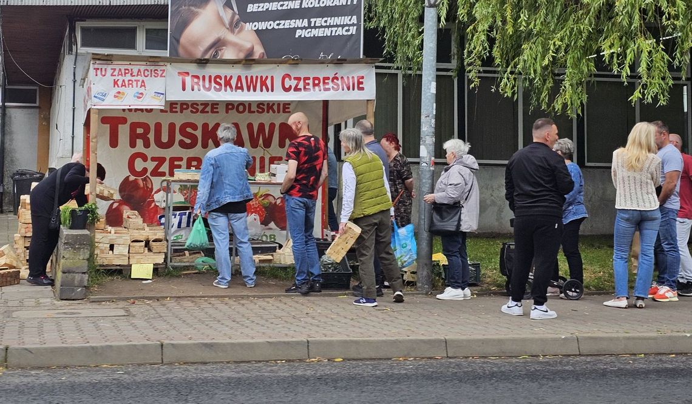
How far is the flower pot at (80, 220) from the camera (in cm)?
939.8
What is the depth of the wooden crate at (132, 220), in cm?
1078.9
